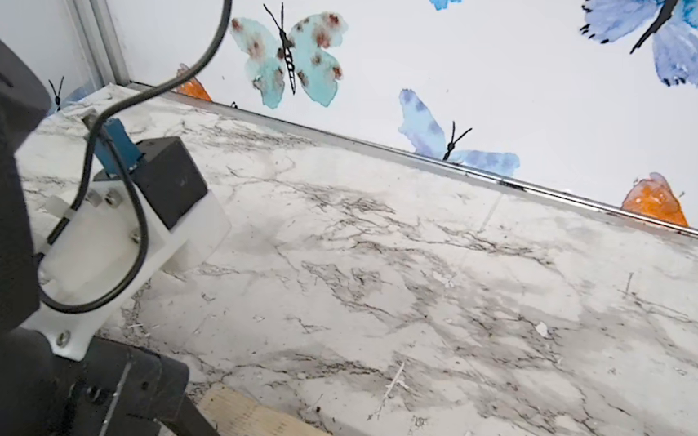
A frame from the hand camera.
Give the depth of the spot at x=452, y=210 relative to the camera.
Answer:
The camera is separated from the spot at x=452, y=210 by 494 mm.
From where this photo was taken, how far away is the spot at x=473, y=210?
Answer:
In this image, the depth of the spot at x=473, y=210 is roughly 492 mm.
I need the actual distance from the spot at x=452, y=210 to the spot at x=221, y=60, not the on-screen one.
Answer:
Between the spot at x=452, y=210 and the spot at x=221, y=60, the distance is 346 mm.
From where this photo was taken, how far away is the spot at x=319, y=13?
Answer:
The range from the camera to the spot at x=319, y=13 is 589 mm.
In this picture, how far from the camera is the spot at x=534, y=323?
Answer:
The z-distance from the camera to the spot at x=534, y=323 is 384 mm.
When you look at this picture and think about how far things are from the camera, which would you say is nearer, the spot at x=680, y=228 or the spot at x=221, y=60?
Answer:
Between the spot at x=221, y=60 and the spot at x=680, y=228, the nearer to the camera turns out to be the spot at x=680, y=228.
